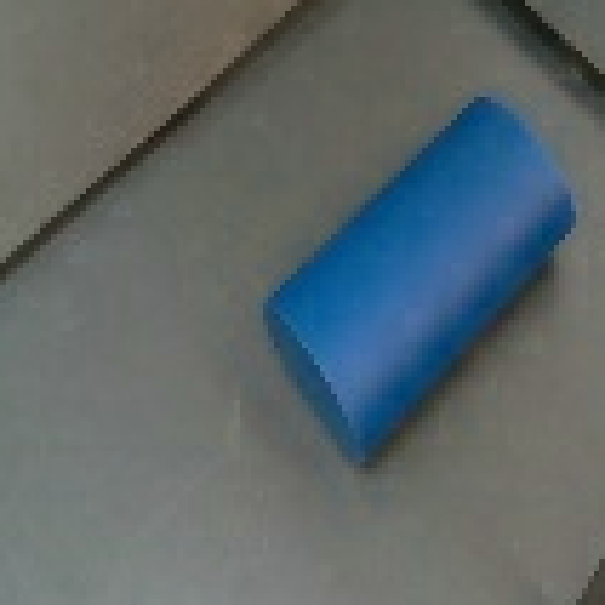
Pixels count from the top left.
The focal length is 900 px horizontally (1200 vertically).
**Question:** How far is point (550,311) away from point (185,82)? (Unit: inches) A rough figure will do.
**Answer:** I'd say 6 inches.

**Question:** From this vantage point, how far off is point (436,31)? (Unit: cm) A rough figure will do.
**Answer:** It's roughly 37 centimetres from the lens.

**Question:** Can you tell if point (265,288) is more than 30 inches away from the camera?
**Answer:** nope

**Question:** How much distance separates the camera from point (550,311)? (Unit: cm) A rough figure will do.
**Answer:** Maybe 32 centimetres.

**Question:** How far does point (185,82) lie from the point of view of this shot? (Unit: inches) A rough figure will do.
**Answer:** That's 14 inches.

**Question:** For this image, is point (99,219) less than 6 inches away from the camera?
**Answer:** nope

